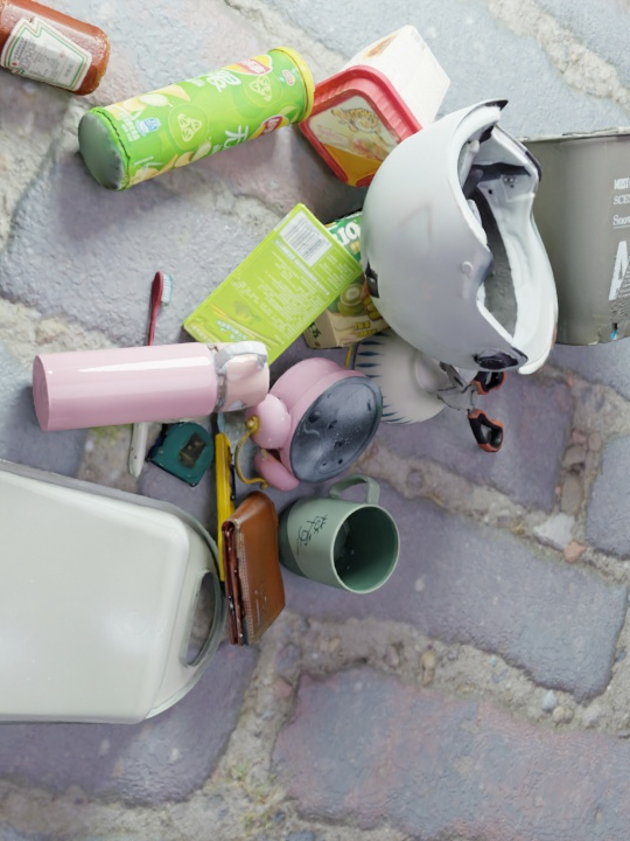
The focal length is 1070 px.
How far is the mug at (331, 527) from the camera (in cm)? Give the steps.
Edges: (278, 535), (399, 535)
Physical span parallel to the image plane ≈ 11.8 cm
Span in pixels = 399 - 278 = 121 px
Distance = focal length * physical span / span in pixels = 1070 * 11.8 / 121 = 104.3 cm
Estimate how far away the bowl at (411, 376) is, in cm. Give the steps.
Edges: (380, 332), (428, 420)
Physical span parallel to the image plane ≈ 10.4 cm
Span in pixels = sqrt((428 - 380)^2 + (420 - 332)^2) = 100 px
Distance = focal length * physical span / span in pixels = 1070 * 10.4 / 100 = 111.3 cm
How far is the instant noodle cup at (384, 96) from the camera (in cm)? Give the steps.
Edges: (317, 154), (438, 60)
Physical span parallel to the image plane ≈ 15.0 cm
Span in pixels = sqrt((438 - 317)^2 + (154 - 60)^2) = 153 px
Distance = focal length * physical span / span in pixels = 1070 * 15.0 / 153 = 104.9 cm
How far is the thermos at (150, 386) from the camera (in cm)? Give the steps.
Edges: (32, 393), (269, 374)
Physical span parallel to the image plane ≈ 20.4 cm
Span in pixels = sqrt((269 - 32)^2 + (393 - 374)^2) = 238 px
Distance = focal length * physical span / span in pixels = 1070 * 20.4 / 238 = 91.7 cm
